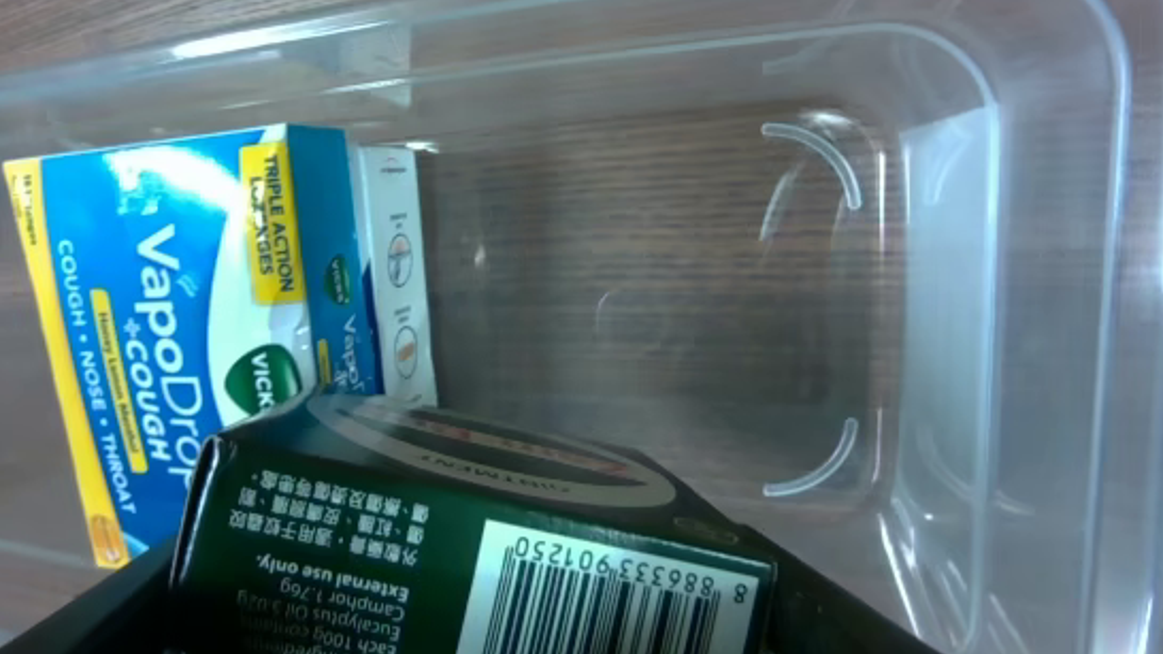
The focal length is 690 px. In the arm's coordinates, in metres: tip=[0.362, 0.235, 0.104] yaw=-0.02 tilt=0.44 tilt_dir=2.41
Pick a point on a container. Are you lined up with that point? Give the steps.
Container: pixel (784, 139)
Spot straight below the gripper: (482, 551)
Error right in the image ~ 0.042 m
Error up in the image ~ 0.063 m
Image right, in the arm's axes = (cos(yaw), sin(yaw)) = (cos(-0.02), sin(-0.02)) = (1.000, -0.020)
Image up, in the arm's axes = (-sin(yaw), cos(yaw)) = (0.020, 1.000)
Move = error right * image right + error up * image up = 0.042 * (1.000, -0.020) + 0.063 * (0.020, 1.000) = (0.043, 0.062) m
Goal = tip + move = (0.362, 0.235) + (0.043, 0.062) = (0.405, 0.297) m
Length of the move = sqrt(0.043**2 + 0.062**2) = 0.075 m
Lined up (within 0.02 m)? 0.075 >= 0.02, so no
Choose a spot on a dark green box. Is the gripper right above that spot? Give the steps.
Dark green box: pixel (420, 544)
Spot straight below the gripper: (482, 551)
Error right in the image ~ 0.000 m
Error up in the image ~ 0.010 m
Image right, in the arm's axes = (cos(yaw), sin(yaw)) = (cos(-0.02), sin(-0.02)) = (1.000, -0.020)
Image up, in the arm's axes = (-sin(yaw), cos(yaw)) = (0.020, 1.000)
Move = error right * image right + error up * image up = 0.000 * (1.000, -0.020) + 0.010 * (0.020, 1.000) = (0.000, 0.010) m
Goal = tip + move = (0.362, 0.235) + (0.000, 0.010) = (0.362, 0.245) m
Length of the move = sqrt(0.000**2 + 0.010**2) = 0.010 m
Lined up (within 0.02 m)? 0.010 < 0.02, so yes
